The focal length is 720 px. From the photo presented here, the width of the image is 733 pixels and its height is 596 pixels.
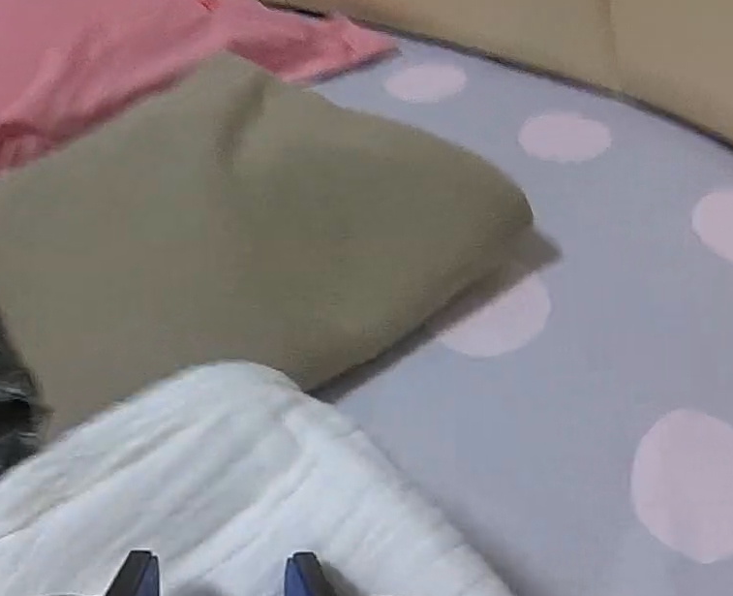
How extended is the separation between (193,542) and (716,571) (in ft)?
0.696

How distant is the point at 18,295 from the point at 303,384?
0.161 metres

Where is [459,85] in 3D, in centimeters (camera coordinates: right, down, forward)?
(8.1, -17.6, 58.2)

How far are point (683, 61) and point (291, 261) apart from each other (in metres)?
0.324

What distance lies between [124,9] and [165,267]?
15.15 inches

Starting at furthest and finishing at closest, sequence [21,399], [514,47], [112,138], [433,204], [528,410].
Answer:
1. [514,47]
2. [112,138]
3. [433,204]
4. [528,410]
5. [21,399]

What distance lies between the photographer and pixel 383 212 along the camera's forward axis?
1.208 ft

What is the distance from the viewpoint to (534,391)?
33.4 cm

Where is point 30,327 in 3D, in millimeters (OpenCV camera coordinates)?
(-168, 12, 335)

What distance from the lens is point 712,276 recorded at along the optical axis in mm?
372

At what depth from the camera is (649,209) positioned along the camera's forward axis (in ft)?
1.388

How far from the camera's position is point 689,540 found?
263 millimetres

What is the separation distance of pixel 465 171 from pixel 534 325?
86 mm

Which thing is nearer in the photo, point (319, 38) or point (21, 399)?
point (21, 399)

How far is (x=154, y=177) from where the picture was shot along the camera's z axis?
394 mm

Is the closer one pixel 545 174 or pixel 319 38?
pixel 545 174

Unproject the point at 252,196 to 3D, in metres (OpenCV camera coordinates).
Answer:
(-0.059, -0.054, 0.376)

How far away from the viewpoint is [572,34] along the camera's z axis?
20.81 inches

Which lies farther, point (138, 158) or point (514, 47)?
point (514, 47)

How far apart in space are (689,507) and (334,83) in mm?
466

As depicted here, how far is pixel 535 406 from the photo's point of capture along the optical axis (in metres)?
0.327

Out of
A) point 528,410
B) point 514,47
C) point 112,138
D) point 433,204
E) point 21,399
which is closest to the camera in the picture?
point 21,399

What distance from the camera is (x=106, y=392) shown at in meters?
0.308
